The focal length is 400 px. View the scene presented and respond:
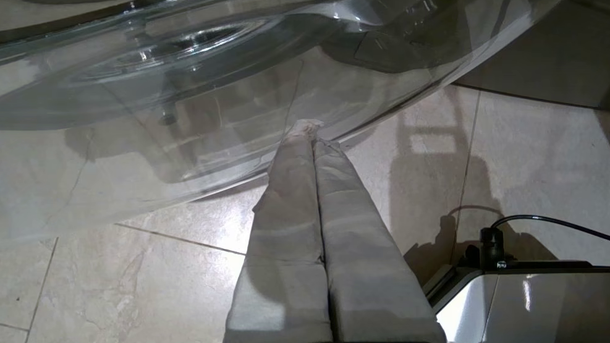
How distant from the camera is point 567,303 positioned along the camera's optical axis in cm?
49.2

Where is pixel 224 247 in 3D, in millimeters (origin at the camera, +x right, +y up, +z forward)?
(-144, -134, 699)

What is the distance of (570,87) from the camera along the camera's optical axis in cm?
70.3

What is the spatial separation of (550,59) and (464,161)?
214mm

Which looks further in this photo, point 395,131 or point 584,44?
point 395,131

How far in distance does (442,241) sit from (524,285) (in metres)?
0.24

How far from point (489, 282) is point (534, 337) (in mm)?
76

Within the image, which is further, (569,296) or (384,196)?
(384,196)

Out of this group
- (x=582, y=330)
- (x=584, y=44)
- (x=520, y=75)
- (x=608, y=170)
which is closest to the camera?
(x=582, y=330)

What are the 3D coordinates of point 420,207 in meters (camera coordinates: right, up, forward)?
(0.204, -0.064, 0.740)

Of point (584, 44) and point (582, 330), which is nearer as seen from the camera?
point (582, 330)

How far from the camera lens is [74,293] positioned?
666mm

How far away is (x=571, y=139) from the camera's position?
2.566 ft

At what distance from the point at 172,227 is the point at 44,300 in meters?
0.25

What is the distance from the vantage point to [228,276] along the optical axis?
0.69 metres

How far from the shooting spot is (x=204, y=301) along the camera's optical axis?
0.69m

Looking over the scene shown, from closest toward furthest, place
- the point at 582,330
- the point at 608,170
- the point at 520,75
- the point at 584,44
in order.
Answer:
the point at 582,330 < the point at 584,44 < the point at 520,75 < the point at 608,170

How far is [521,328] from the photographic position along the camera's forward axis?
0.49m

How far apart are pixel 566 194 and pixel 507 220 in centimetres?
12.5

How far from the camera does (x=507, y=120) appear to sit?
0.78 metres

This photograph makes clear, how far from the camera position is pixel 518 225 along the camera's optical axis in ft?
2.46

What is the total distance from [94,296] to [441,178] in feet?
2.13

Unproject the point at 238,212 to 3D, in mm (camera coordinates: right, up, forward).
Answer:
(-120, -72, 709)
